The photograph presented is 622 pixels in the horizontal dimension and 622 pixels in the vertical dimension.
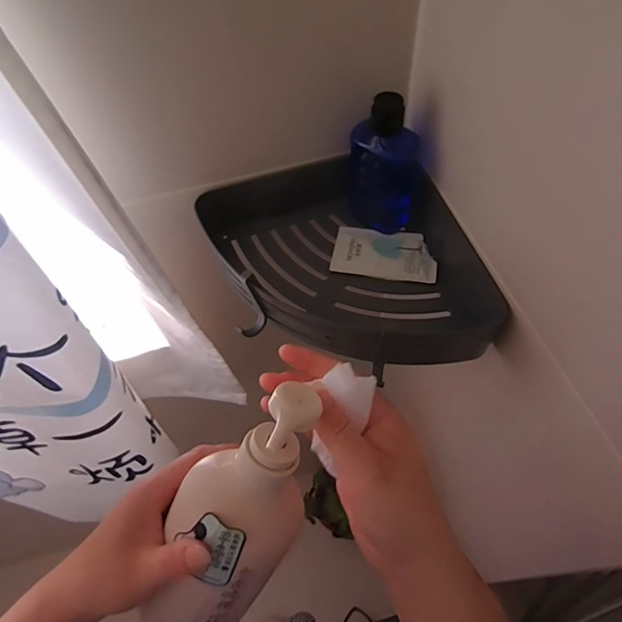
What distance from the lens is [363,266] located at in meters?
0.418

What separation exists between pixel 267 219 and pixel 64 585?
1.149ft

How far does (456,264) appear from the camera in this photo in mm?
401

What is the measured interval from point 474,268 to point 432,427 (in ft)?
0.669

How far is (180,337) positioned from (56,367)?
0.778 ft

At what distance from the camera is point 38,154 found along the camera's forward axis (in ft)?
0.986

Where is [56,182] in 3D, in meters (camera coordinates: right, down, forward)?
(-0.187, -0.095, 0.321)

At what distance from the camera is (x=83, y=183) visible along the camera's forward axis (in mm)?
324

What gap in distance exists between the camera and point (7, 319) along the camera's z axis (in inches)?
11.74

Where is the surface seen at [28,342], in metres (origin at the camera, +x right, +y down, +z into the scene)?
(-0.205, 0.023, 0.315)

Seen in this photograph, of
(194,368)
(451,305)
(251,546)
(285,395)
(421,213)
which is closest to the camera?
(285,395)

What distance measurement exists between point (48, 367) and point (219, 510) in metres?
0.189

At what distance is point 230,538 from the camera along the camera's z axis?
9.93 inches

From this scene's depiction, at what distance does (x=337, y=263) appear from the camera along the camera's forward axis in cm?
42.2

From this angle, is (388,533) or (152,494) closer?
(388,533)

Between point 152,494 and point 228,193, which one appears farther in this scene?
point 228,193

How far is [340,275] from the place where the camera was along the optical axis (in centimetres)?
41.8

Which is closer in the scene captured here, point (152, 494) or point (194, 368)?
point (152, 494)

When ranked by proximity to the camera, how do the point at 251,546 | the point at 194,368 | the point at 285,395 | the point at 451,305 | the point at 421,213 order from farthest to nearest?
the point at 194,368 > the point at 421,213 > the point at 451,305 > the point at 251,546 > the point at 285,395

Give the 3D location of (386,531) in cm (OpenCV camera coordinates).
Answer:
(4.2, 12.3, 24.3)

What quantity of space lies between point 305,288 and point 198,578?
248mm

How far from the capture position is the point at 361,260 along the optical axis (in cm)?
42.2
